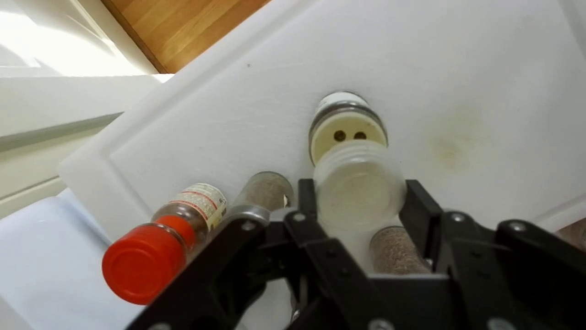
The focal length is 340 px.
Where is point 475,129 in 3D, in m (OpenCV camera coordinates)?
(0.144, -0.029, 0.269)

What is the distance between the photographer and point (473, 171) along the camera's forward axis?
0.915 ft

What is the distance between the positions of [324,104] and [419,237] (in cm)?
12.8

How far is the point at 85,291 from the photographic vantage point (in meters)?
0.330

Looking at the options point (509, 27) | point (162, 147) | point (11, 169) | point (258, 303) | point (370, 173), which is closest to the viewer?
point (370, 173)

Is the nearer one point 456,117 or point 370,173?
point 370,173

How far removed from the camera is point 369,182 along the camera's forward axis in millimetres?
156

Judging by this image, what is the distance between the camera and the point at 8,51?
0.699 metres

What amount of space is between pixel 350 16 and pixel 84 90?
553 mm

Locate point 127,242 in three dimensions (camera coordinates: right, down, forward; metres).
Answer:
(-0.099, 0.045, 0.197)

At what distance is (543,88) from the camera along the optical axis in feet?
0.843

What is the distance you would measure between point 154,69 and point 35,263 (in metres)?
1.073

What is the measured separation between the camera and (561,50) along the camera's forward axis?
24.8cm

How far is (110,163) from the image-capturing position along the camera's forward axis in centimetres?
30.9

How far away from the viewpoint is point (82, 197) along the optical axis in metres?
0.320

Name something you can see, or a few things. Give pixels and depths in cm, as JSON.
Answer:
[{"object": "white board", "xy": [458, 68], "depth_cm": 25.7}, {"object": "translucent cap", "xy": [353, 183], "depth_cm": 15.6}]

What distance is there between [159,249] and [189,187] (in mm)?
96

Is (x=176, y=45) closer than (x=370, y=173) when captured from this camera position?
No
